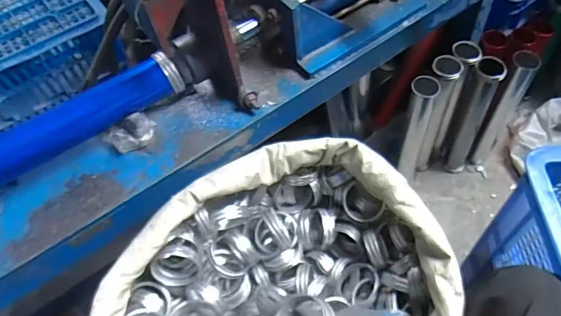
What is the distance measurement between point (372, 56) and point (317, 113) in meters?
0.339

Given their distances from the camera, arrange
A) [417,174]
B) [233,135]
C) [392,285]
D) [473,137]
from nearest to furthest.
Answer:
1. [392,285]
2. [233,135]
3. [473,137]
4. [417,174]

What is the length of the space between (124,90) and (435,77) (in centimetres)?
56.8

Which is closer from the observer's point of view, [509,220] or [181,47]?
[181,47]

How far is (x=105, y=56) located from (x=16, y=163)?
0.343m

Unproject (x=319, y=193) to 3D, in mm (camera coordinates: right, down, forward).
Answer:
(57, 50, 604)

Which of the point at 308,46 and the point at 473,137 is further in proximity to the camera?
the point at 473,137

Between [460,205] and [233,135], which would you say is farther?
[460,205]

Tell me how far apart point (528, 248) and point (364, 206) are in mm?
242

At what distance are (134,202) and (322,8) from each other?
37.3 centimetres

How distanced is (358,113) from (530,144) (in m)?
0.445

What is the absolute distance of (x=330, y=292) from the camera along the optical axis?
554mm

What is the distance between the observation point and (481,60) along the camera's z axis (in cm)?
81.7

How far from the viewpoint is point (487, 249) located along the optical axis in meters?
0.719

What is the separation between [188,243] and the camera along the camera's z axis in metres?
0.556

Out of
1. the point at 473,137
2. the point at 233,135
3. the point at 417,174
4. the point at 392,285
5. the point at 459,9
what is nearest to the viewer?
the point at 392,285

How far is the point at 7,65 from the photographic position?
2.896ft

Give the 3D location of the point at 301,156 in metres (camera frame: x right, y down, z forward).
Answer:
(0.029, -0.003, 0.550)

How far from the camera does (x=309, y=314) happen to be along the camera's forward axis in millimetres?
355

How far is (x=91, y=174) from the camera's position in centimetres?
57.0

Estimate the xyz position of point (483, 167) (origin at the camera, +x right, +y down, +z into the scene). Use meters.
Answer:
(0.534, 0.025, 1.069)

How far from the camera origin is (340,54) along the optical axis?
0.634 metres

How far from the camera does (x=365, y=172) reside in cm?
53.8
